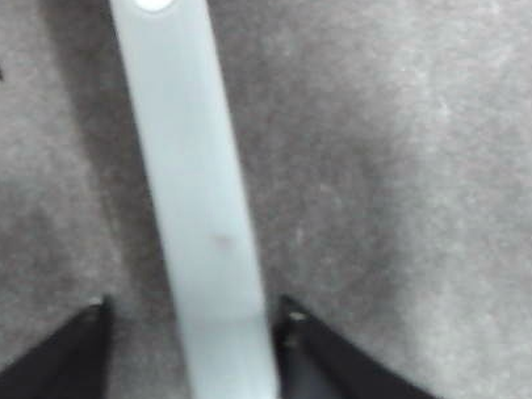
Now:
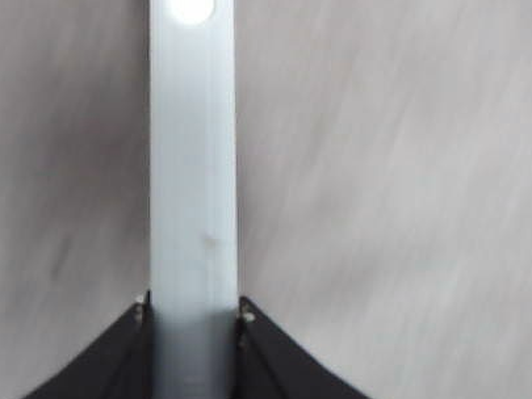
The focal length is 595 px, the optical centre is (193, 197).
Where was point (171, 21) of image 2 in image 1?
moved
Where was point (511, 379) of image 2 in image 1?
out of view
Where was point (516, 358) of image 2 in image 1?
out of view
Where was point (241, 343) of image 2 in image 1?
on the gripper
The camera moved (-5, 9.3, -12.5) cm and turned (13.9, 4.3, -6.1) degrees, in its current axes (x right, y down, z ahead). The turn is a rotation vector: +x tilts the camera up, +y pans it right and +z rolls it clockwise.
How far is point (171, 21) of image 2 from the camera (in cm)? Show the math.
Match in image 1: it moved, so can't triangulate
Depth by eye ≈ 12.0 cm
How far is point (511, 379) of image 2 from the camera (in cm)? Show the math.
Match in image 1: out of view, so can't triangulate
Depth by eye ≈ 23.9 cm
